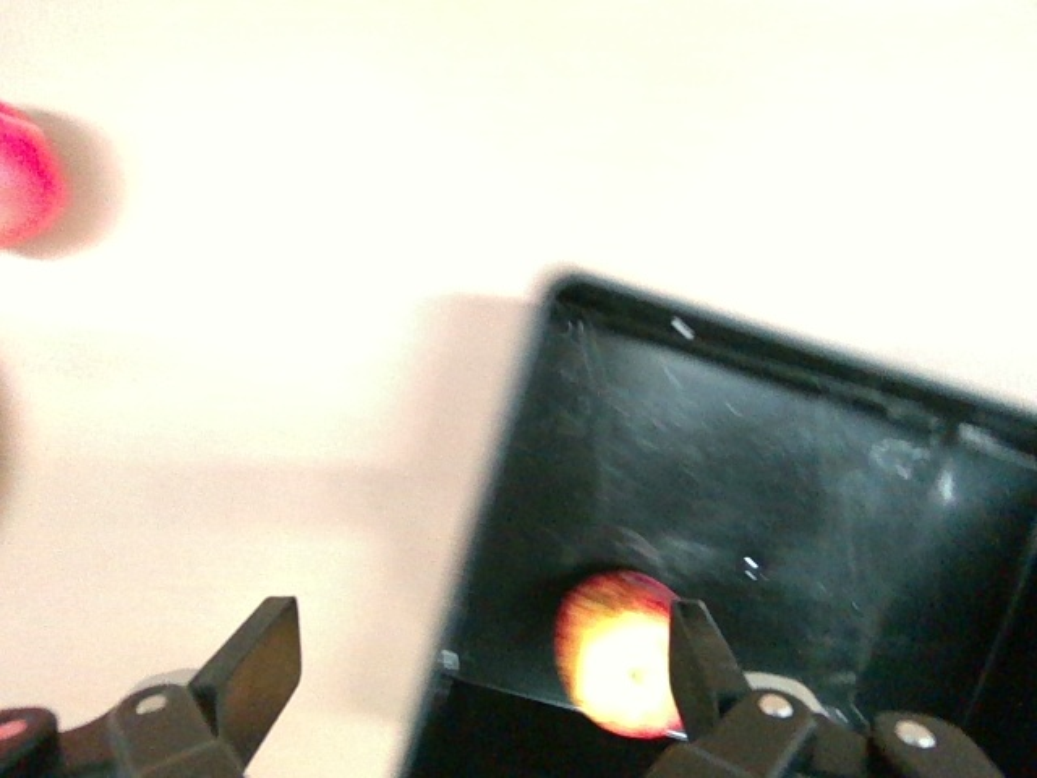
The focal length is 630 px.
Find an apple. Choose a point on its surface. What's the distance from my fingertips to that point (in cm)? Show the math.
Where the fingertips would meet: at (484, 633), depth: about 16.4 cm
Apple: at (613, 619), depth: about 29.3 cm
Forward = object depth - fingertip depth = 29.3 - 16.4 = 12.9 cm
Right of the fingertips: about 5.2 cm
Down from the fingertips: about 4.3 cm
Distance = sqrt(forward^2 + right^2 + down^2) = sqrt(12.9^2 + 5.2^2 + 4.3^2) = 14.6 cm
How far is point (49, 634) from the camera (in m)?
0.355
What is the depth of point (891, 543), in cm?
33.9
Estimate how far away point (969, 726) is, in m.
0.349
